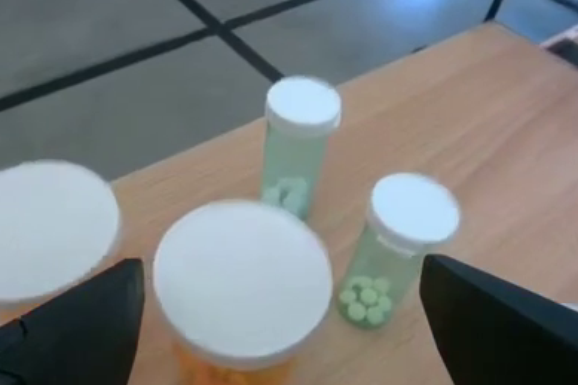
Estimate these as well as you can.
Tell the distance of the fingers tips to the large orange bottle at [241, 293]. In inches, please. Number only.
0.5

